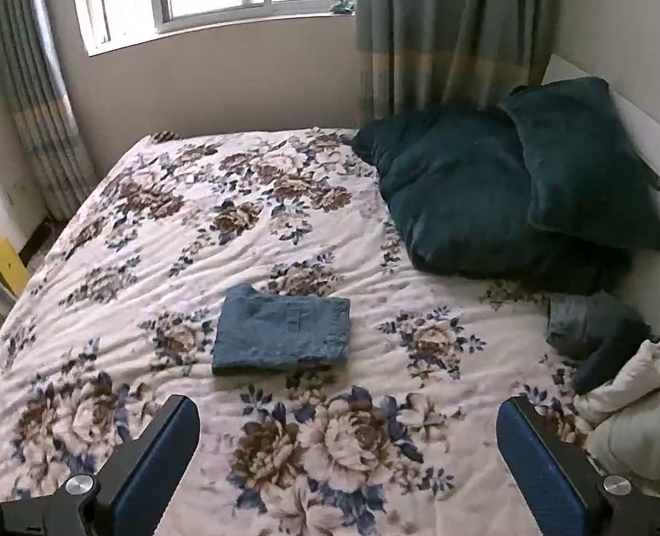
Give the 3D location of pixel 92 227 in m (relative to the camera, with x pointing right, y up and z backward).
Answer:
(-0.868, 0.155, -1.295)

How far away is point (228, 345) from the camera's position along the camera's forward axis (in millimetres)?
850

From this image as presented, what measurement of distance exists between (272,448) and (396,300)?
46.7 cm

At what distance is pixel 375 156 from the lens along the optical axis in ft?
4.670

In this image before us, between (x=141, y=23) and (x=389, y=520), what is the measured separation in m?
2.393

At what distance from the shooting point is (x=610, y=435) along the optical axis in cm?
61.7

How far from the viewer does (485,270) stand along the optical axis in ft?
3.216

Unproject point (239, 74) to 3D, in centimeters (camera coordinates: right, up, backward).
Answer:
(-44.0, 92.7, -175.0)

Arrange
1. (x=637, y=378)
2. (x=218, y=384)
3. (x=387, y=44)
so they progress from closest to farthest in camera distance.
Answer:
(x=637, y=378) < (x=218, y=384) < (x=387, y=44)

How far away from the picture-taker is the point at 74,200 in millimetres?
2113

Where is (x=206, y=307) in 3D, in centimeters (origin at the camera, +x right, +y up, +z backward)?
(-31.3, -9.8, -98.8)

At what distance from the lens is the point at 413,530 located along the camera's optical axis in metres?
0.579

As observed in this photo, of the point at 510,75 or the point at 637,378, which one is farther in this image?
the point at 510,75

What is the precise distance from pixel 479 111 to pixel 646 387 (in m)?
1.201

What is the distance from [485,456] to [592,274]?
0.575 metres

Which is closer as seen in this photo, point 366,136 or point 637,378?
point 637,378

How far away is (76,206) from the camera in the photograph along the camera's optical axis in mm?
2131

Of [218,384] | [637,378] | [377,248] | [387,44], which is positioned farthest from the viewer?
[387,44]

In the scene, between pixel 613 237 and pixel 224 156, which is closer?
pixel 613 237

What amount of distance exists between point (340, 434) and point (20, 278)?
1834 millimetres

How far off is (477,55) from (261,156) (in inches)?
41.56

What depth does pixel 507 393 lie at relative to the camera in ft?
2.515

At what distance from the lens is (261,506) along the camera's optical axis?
0.624 meters
